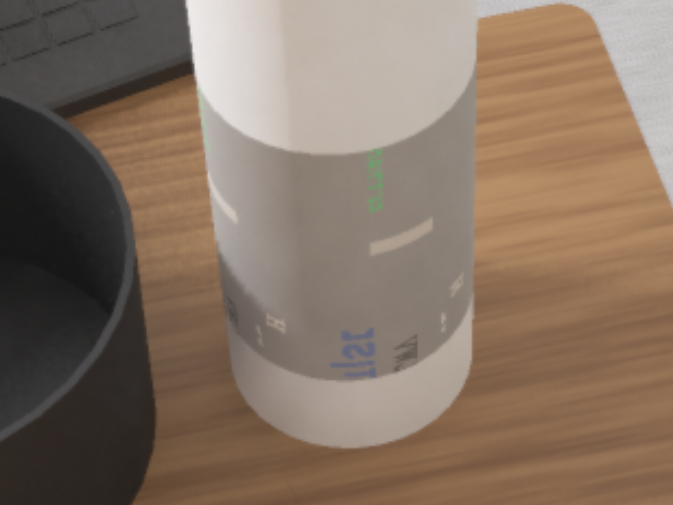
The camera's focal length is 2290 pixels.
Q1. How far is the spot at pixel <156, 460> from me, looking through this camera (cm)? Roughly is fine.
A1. approximately 81 cm

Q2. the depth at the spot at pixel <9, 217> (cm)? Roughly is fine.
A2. approximately 84 cm

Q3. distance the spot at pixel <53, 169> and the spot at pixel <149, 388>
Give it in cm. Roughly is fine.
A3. approximately 8 cm

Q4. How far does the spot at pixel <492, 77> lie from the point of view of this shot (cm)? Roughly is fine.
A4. approximately 92 cm

